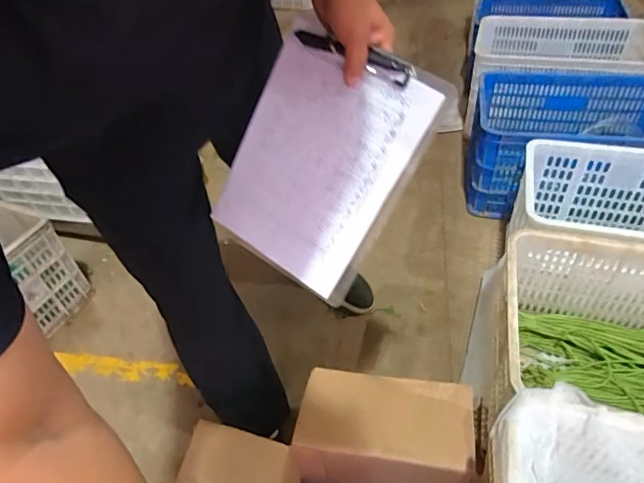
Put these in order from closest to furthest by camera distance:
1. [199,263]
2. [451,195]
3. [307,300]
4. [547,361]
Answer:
1. [199,263]
2. [547,361]
3. [307,300]
4. [451,195]

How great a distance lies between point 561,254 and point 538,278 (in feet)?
0.289

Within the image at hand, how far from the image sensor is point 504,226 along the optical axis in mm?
1433

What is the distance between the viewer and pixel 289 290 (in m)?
1.291

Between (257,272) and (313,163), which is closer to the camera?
(313,163)

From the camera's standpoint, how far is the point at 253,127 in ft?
1.951

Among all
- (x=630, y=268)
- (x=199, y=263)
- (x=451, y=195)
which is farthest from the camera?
(x=451, y=195)

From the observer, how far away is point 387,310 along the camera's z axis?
125.4 cm

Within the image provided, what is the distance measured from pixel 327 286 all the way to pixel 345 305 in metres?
0.687

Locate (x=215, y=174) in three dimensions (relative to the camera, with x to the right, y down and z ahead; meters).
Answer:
(-0.191, -0.121, 0.796)

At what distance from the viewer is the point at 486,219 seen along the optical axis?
147.5 cm

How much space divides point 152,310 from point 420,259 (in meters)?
0.828

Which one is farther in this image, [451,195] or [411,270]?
[451,195]

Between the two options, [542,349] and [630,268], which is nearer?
[630,268]

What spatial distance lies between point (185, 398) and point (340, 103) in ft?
2.895

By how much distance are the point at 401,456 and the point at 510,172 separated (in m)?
1.018

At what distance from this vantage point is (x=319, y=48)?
1.762 feet

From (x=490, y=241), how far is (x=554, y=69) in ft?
2.288

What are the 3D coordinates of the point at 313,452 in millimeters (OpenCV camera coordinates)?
(-14, 340, 711)

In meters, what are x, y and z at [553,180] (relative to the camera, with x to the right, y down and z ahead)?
(0.692, -0.184, 1.325)

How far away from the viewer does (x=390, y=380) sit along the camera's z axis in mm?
779

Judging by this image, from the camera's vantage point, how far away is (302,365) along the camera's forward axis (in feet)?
3.815

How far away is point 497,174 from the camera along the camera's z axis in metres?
1.419
